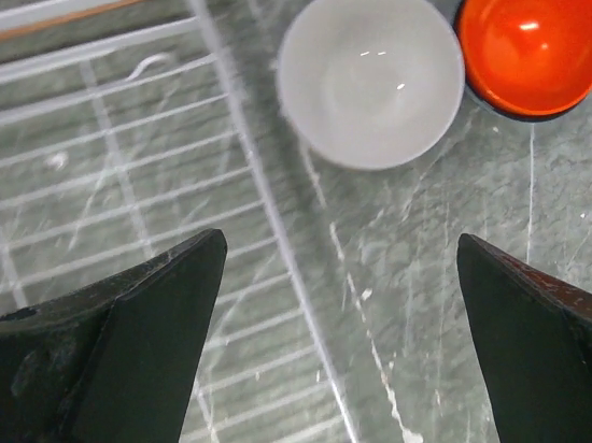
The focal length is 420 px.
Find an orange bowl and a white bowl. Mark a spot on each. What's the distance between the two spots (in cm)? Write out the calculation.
Orange bowl: at (532, 28), depth ≈ 32.7 cm
White bowl: at (371, 61), depth ≈ 29.7 cm
Gap across the image ≈ 13.2 cm
Depth gap = 32.7 - 29.7 = 3.0 cm
Distance = √(gap across the image² + depth gap²) = √(13.2² + 3.0²) = 13.5 cm
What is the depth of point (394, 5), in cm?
26.9
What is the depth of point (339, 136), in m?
0.278
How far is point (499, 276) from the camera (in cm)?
11.0
